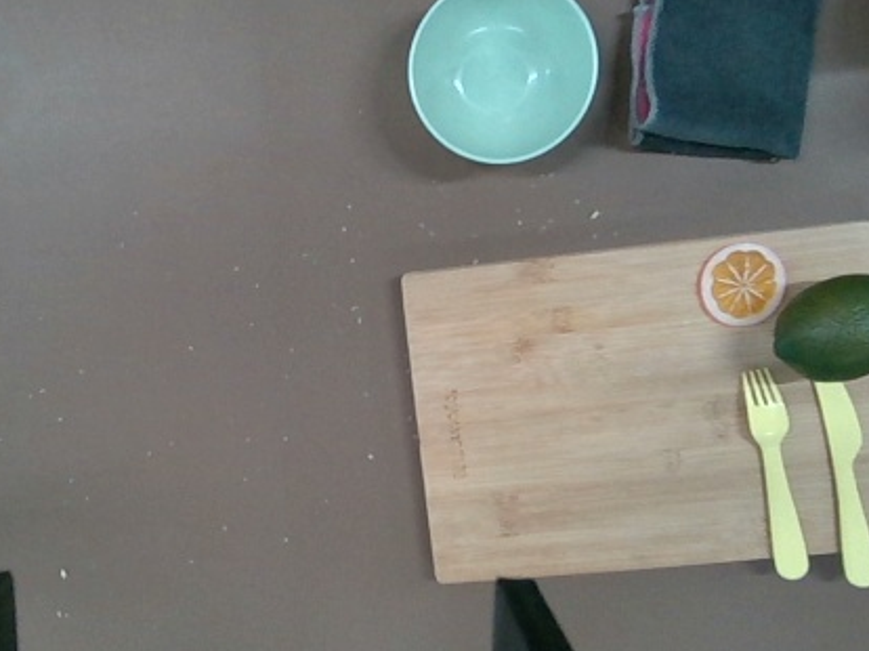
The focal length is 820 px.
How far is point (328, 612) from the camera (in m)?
0.644
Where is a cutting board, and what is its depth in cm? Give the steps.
Position in the image: (624, 404)
Endpoints: (641, 248), (673, 566)
Size in the image = sqrt((673 - 641)^2 + (566 - 248)^2) = 320 px
Actual size ≈ 23.7 cm
Distance = focal length * actual size / size in the image = 820 * 23.7 / 320 = 60.7 cm
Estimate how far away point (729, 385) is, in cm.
57.1
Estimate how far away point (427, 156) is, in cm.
58.3
